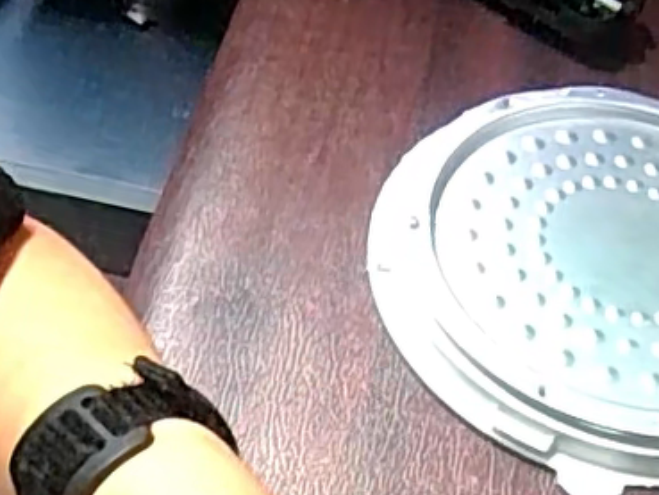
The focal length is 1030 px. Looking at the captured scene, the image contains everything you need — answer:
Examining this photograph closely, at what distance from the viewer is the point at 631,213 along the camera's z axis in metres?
0.439

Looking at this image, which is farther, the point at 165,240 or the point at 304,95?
the point at 304,95

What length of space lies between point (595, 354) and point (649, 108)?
147 mm

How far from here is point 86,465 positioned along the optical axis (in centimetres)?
26.8

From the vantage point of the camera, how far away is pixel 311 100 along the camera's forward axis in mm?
490

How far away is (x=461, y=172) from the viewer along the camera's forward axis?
17.22 inches

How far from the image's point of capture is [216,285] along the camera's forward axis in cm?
41.3

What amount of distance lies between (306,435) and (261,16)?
251 mm

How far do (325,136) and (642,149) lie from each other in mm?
145

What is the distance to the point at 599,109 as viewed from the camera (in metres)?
0.473

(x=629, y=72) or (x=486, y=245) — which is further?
(x=629, y=72)

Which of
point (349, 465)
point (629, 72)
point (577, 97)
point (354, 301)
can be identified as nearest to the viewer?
point (349, 465)

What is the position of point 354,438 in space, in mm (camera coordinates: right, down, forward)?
(9, 69, 373)

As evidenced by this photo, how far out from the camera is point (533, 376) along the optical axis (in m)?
0.375

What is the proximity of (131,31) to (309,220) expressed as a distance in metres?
0.314

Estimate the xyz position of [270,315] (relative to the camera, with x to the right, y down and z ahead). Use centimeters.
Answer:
(-2.3, 2.7, 40.7)

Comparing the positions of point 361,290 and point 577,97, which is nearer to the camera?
point 361,290

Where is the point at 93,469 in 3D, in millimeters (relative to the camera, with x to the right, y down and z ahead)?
(-60, 56, 267)

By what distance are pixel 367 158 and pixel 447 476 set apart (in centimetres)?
16.2

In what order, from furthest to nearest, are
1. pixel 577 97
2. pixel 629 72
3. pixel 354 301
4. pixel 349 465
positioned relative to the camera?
1. pixel 629 72
2. pixel 577 97
3. pixel 354 301
4. pixel 349 465

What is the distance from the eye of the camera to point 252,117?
1.577ft

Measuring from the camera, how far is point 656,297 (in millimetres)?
404

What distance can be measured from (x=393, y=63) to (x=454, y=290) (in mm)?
154
